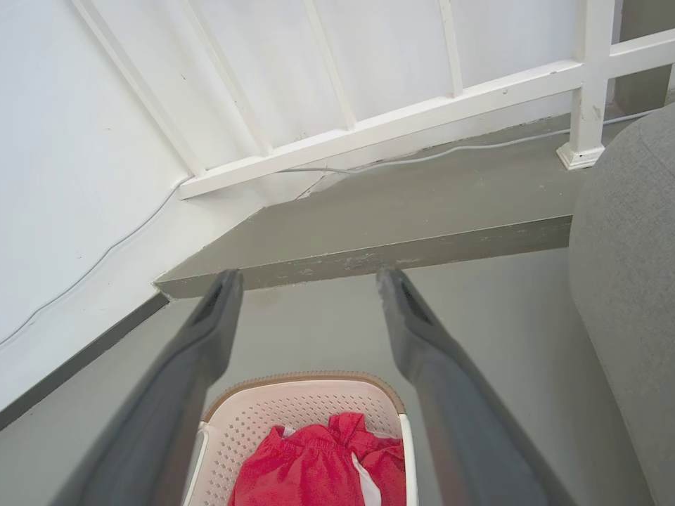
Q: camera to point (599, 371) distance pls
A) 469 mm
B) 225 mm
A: A)
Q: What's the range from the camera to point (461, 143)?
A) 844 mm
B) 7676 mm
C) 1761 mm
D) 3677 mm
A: A)
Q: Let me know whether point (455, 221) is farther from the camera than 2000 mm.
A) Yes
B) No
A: B)
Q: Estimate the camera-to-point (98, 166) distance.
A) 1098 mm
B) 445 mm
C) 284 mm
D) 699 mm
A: D)
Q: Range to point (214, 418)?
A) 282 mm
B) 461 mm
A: B)
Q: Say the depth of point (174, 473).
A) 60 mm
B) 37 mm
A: A)
